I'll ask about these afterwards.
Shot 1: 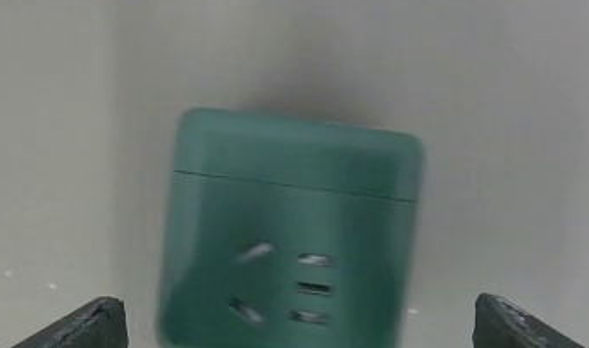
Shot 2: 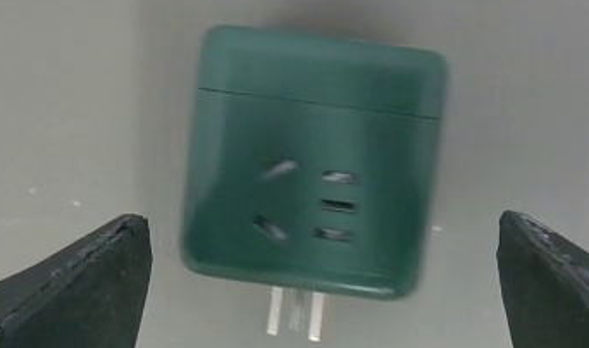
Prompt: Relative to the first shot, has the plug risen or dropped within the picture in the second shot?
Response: risen

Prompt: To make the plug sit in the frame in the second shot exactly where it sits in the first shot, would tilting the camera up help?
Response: yes

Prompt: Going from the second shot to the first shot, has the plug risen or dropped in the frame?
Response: dropped

